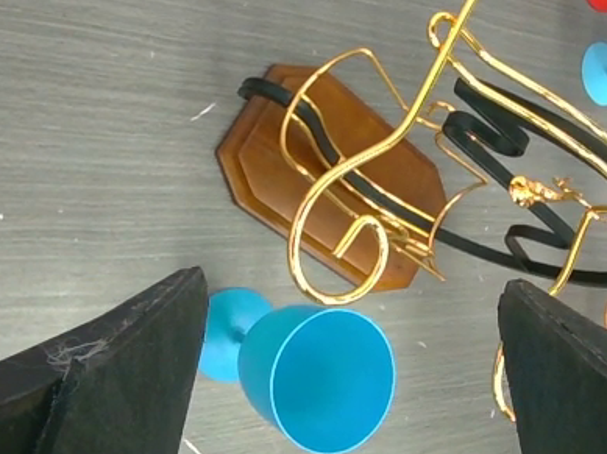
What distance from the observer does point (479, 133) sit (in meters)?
0.320

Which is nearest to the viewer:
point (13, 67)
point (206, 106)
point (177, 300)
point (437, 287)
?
point (177, 300)

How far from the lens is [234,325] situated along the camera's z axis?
489 mm

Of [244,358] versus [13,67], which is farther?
[13,67]

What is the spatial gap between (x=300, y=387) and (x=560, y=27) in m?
0.502

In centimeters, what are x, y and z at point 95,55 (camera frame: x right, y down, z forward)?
(-14.7, -12.3, 44.9)

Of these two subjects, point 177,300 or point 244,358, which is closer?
point 177,300

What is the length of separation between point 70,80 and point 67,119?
0.028 metres

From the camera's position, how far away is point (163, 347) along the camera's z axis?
0.120 m

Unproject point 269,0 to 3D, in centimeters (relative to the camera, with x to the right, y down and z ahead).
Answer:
(-2.8, -18.7, 50.5)

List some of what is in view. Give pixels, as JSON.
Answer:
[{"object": "rack", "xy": [486, 150]}]

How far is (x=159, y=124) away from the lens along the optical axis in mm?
470

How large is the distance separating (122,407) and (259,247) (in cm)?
40.9

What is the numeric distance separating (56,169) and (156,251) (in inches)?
3.57

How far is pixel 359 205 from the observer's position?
1.741 feet

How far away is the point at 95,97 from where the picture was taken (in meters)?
0.450

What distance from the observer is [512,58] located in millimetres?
626

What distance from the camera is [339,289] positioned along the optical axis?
54.3 centimetres
